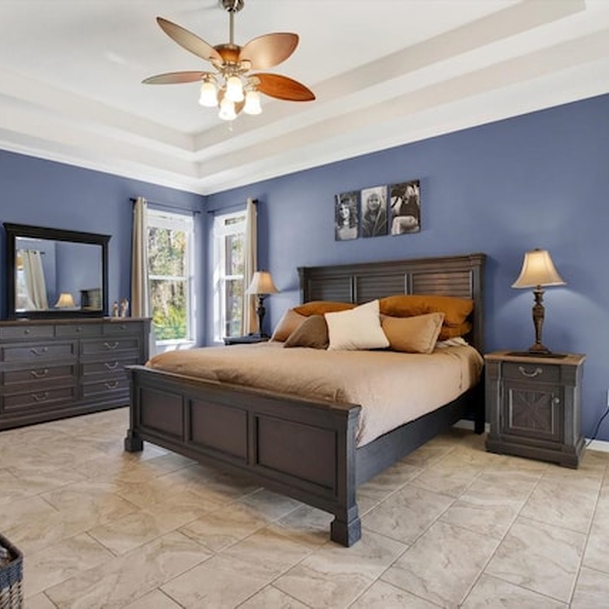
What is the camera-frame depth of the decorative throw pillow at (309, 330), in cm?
370.1
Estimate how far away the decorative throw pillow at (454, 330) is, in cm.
360.5
